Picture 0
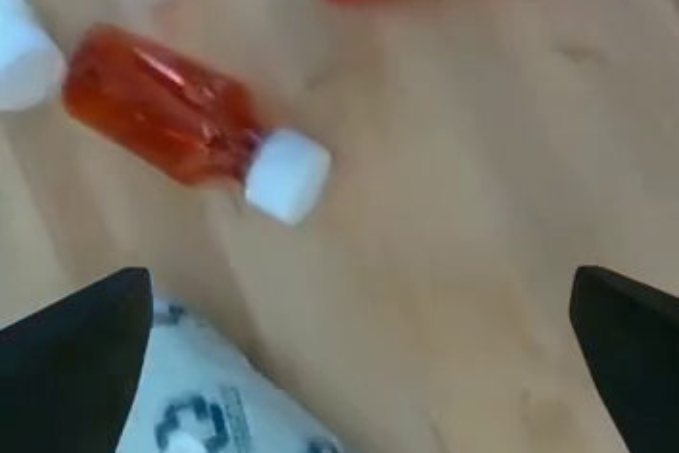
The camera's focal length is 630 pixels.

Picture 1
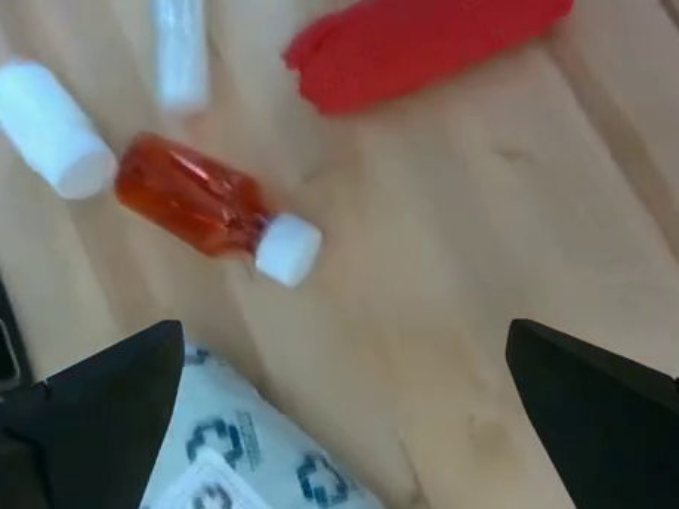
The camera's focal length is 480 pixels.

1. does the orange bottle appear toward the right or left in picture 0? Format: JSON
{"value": "left"}
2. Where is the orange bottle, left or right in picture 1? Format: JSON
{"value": "left"}
